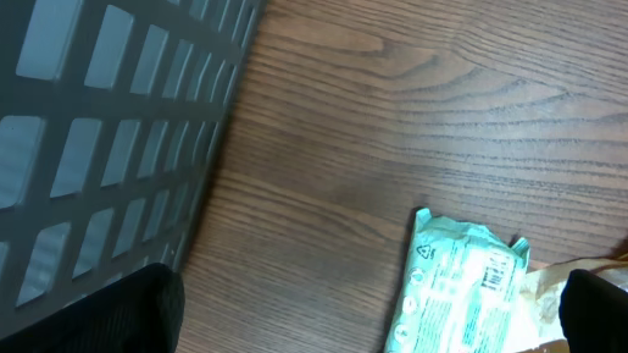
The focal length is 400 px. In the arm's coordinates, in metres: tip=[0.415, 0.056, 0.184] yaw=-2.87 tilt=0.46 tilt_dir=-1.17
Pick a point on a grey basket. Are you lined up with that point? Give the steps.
Grey basket: pixel (118, 7)
Where the gripper would land: (381, 195)
Gap right in the image ~ -0.078 m
Gap up in the image ~ 0.076 m
Image right, in the arm's axes = (cos(yaw), sin(yaw)) = (cos(-2.87), sin(-2.87)) = (-0.963, -0.268)
Image up, in the arm's axes = (-sin(yaw), cos(yaw)) = (0.268, -0.963)
Move = gap right * image right + gap up * image up = -0.078 * (-0.963, -0.268) + 0.076 * (0.268, -0.963) = (0.095, -0.052) m
New position = tip + move = (0.415, 0.056) + (0.095, -0.052) = (0.510, 0.004) m
Distance to move = sqrt(0.095**2 + (-0.052)**2) = 0.108 m
Lined up (within 0.02 m)? 0.108 >= 0.02, so no
